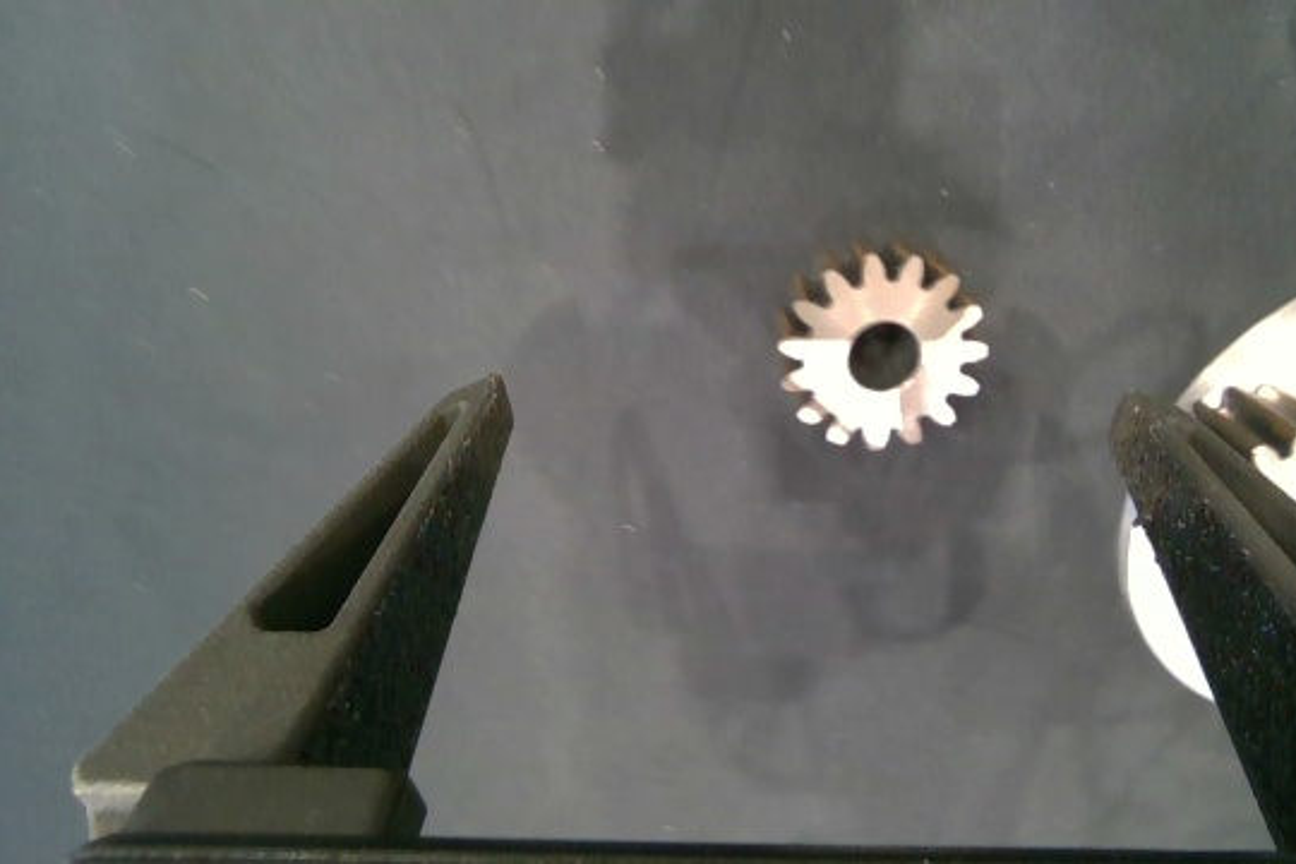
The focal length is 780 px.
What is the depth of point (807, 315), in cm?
15.6
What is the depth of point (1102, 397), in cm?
19.3
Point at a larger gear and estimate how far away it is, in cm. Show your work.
Pixel: (877, 344)
Edge pixels: (865, 255), (897, 434)
Span in pixels = √((897 − 865)² + (434 − 255)²) = 182 px
True span ≈ 3.9 cm
Depth = focal length × true span / span in pixels = 780 × 3.9 / 182 = 16.7 cm
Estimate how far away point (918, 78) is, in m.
0.162
